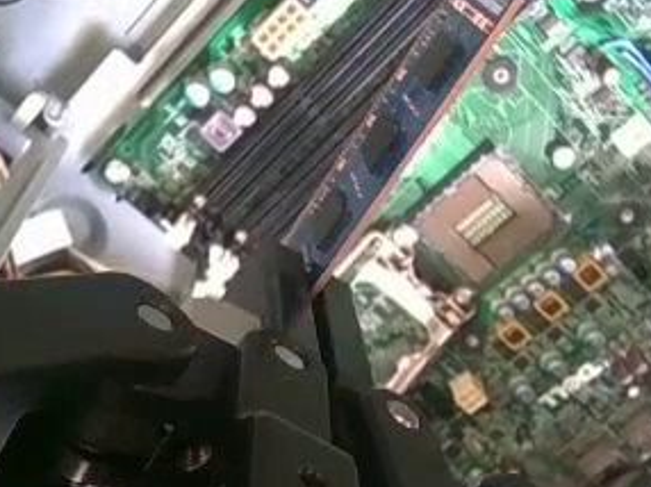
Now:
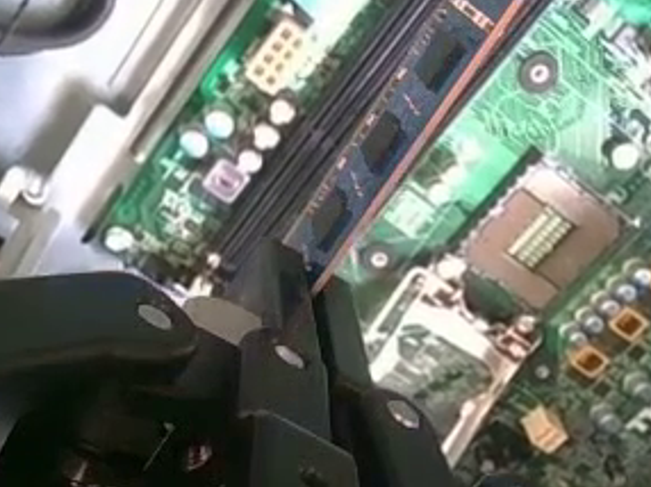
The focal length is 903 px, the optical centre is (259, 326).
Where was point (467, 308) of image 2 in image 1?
[415, 274]
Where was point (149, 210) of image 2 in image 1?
[147, 150]
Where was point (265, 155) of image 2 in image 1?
[258, 113]
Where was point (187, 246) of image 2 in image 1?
[177, 187]
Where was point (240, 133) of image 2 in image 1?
[238, 90]
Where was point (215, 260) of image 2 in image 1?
[200, 201]
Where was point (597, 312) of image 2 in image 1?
[525, 292]
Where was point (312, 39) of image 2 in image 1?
[313, 17]
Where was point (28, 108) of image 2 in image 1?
[52, 42]
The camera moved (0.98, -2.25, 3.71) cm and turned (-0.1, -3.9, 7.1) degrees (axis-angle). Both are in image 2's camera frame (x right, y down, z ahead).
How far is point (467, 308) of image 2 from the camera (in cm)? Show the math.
Same point in image 1: (415, 274)
Lens distortion: small
With the camera's turn undone = (415, 274) rotated by (0.1, 3.9, -7.1) degrees = (471, 249)
Shift in y = 249 - 308 = -59 px
Pixels from centre = 249 - 326 = -77 px
Depth = (focal length * move down - pixels from centre * move ahead) / shift = (903 * (-2.25) - (-77) * 3.71) / (-59) = (-2031.75 - (-285.67)) / (-59) = -1746.08 / (-59) = 29.6 cm
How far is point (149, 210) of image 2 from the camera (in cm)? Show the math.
Same point in image 1: (147, 150)
Lens distortion: small
With the camera's turn undone = (147, 150) rotated by (0.1, 3.9, -7.1) degrees = (188, 161)
Shift in y = 161 - 210 = -49 px
Pixels from centre = 161 - 326 = -165 px
Depth = (focal length * move down - pixels from centre * move ahead) / shift = (903 * (-2.25) - (-165) * 3.71) / (-49) = (-2031.75 - (-612.15)) / (-49) = -1419.6 / (-49) = 29.0 cm
